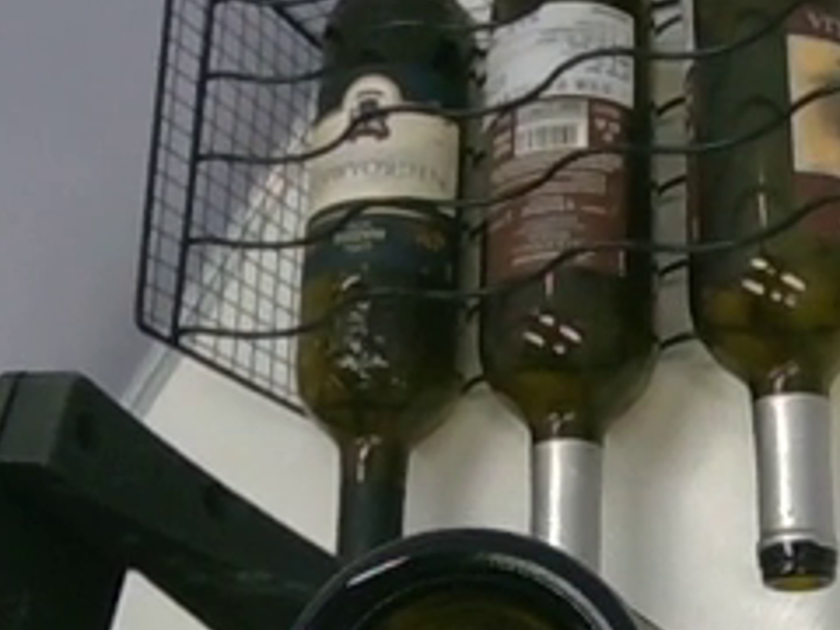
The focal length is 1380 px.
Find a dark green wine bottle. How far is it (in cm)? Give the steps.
Location: (379, 288)
Opposite edges: (307, 268), (457, 274)
Span in pixels = √((457 − 307)² + (274 − 268)²) = 150 px
Physical span ≈ 6.5 cm
Depth = focal length × physical span / span in pixels = 1380 × 6.5 / 150 = 59.8 cm
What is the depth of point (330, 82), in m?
0.631
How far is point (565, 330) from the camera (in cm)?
54.1
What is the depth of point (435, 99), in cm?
61.4
